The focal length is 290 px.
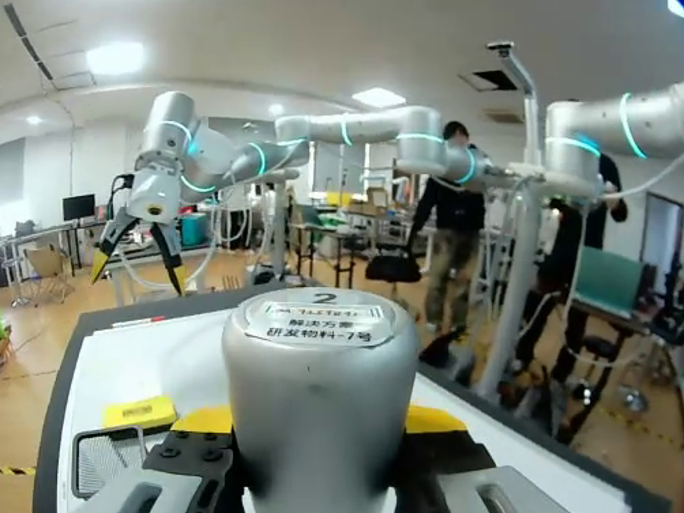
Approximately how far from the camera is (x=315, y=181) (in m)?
5.056

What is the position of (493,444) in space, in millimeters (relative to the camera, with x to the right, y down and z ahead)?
(218, 254, 298)

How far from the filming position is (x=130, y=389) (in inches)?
13.21

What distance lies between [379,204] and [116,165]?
173.01 inches

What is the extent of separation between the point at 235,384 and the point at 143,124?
5.354 meters

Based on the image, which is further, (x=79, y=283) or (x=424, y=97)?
(x=424, y=97)

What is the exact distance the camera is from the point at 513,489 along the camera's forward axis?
0.140 feet

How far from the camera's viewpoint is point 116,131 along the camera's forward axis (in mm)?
3338

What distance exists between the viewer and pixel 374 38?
7.270 ft

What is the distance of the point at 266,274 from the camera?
2.484 meters

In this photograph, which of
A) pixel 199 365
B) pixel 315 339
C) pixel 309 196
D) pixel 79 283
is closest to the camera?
pixel 315 339

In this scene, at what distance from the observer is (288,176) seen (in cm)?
215.2

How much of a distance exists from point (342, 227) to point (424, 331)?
116.7 cm

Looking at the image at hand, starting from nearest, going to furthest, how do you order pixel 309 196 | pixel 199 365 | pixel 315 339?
pixel 315 339
pixel 199 365
pixel 309 196

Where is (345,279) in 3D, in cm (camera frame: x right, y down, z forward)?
(4.1, 27.0, 336.2)

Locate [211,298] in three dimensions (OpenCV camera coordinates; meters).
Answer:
(-0.364, 0.114, 0.745)

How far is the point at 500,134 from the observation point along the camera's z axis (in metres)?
4.079

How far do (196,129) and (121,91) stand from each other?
3789 mm

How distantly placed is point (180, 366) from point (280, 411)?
0.485 m

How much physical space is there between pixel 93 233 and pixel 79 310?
6.698 feet

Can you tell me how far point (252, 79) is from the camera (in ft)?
10.791

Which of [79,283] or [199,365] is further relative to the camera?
[79,283]
